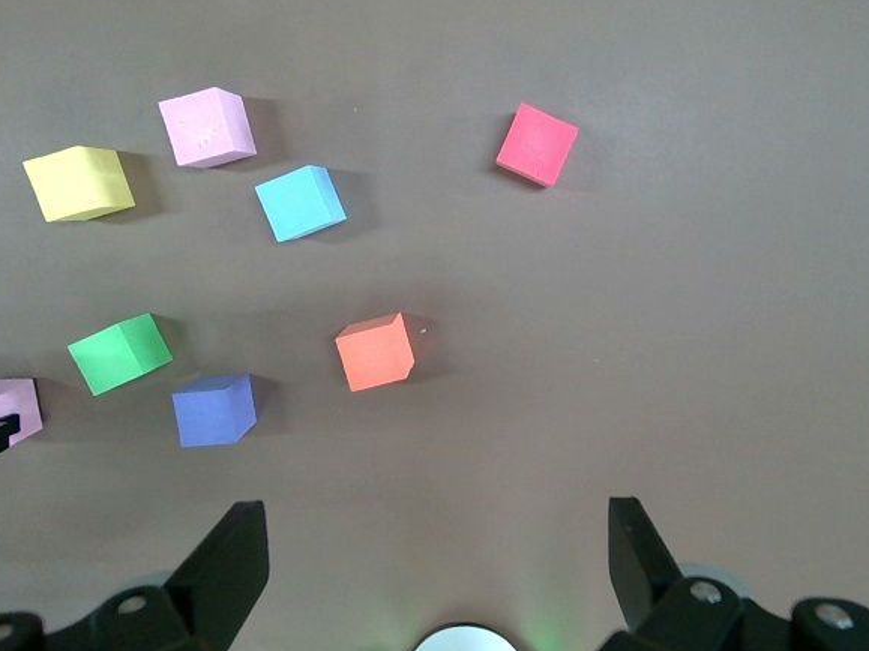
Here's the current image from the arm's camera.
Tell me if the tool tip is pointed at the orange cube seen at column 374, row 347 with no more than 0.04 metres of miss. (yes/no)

No

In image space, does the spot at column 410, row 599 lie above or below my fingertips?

Below

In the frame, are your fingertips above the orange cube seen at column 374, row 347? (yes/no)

No

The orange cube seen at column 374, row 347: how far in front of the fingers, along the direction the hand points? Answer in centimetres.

42.8 centimetres

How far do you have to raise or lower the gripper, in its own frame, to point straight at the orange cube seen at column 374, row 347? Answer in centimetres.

4.0 centimetres down

